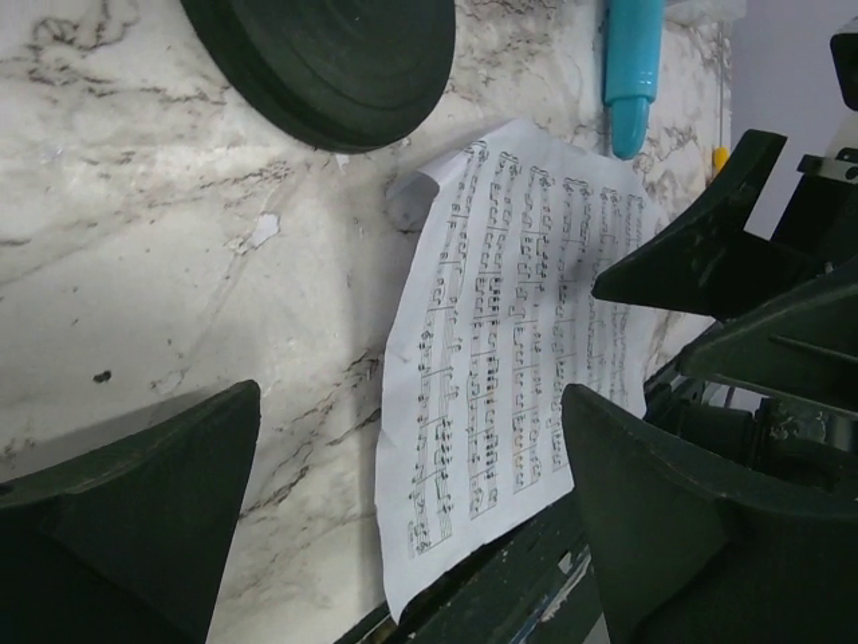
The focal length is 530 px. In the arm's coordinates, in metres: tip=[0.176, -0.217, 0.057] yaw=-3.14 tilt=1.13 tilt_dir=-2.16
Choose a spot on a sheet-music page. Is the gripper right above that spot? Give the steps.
Sheet-music page: pixel (502, 325)
Going straight down, the gripper lands at: (306, 381)
Error right in the picture ≈ 0.121 m
Error up in the picture ≈ 0.018 m
Picture right, in the arm's axes = (cos(yaw), sin(yaw)) = (cos(-3.14), sin(-3.14)) = (-1.000, -0.002)
Picture up, in the arm's axes = (-sin(yaw), cos(yaw)) = (0.002, -1.000)
Move = error right × picture right + error up × picture up = 0.121 × (-1.000, -0.002) + 0.018 × (0.002, -1.000) = (-0.121, -0.018) m
New position = tip + move = (0.176, -0.217) + (-0.121, -0.018) = (0.055, -0.235) m
Length of the move = √((-0.121)² + (-0.018)²) = 0.122 m
Lined up (within 0.02 m)? 0.122 ≥ 0.02, so no
